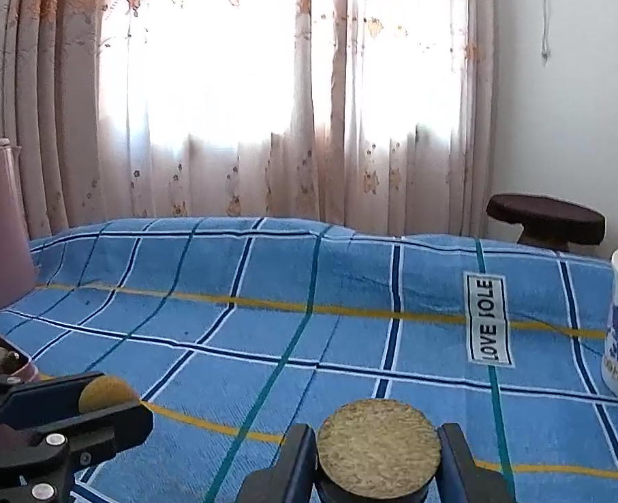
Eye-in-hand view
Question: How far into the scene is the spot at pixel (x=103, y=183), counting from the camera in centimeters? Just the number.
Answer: 107.7

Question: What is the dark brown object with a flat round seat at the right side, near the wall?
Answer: Stool

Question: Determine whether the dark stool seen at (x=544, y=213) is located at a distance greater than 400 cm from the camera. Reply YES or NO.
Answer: NO.

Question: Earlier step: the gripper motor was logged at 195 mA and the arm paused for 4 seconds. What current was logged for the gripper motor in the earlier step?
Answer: 195 mA

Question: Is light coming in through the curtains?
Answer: Yes, bright light is shining through the curtains.

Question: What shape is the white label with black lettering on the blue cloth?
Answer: A rectangle

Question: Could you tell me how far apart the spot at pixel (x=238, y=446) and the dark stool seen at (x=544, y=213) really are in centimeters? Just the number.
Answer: 188.3

